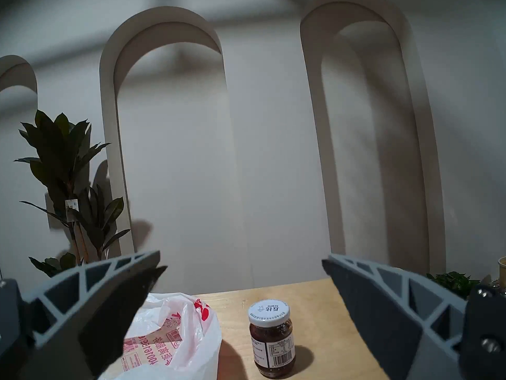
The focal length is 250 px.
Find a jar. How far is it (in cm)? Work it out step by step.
Location: (270, 327)
Edge pixels: (267, 299), (278, 377)
Span in the image = √((278 - 267)² + (377 - 299)²) = 79 px
Physical span ≈ 10.3 cm
Depth = focal length · physical span / span in the image = 250 · 10.3 / 79 = 32.6 cm
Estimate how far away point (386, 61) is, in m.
1.69
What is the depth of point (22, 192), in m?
1.73
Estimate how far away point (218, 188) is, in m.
1.70
